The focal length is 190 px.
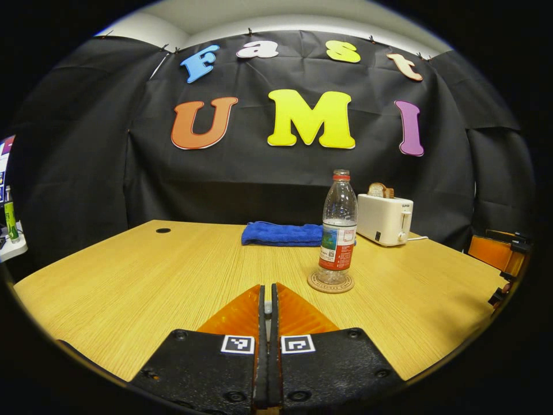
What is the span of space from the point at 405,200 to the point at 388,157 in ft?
0.819

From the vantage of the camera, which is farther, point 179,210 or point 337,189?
point 179,210

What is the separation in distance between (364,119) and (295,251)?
0.631 metres

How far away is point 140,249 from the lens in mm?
351

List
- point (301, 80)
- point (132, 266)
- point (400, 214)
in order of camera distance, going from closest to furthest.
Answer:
point (132, 266), point (400, 214), point (301, 80)

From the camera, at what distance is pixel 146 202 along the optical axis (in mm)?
685

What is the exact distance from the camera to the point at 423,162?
0.590 m

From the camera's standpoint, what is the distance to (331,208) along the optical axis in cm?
28.0

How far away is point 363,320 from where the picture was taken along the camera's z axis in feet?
0.597

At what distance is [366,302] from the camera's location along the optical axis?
0.731ft

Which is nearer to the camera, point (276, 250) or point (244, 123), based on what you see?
point (276, 250)

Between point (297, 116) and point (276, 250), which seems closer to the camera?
point (276, 250)

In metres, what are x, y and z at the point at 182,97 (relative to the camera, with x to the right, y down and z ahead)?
(-0.456, -0.628, 0.667)

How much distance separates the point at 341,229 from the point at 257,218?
0.438m

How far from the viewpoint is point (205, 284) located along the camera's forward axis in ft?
0.866

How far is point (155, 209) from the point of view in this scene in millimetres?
694

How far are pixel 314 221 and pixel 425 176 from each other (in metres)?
0.569

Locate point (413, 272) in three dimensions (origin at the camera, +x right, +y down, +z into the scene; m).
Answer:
(0.306, 0.160, 0.300)

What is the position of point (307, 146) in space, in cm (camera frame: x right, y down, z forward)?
(11.7, -25.7, 63.9)

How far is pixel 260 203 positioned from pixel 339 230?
0.425 meters

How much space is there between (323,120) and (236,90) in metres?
0.423

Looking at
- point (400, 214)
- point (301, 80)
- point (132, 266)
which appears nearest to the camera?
point (132, 266)

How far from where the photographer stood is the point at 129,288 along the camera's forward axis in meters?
0.197
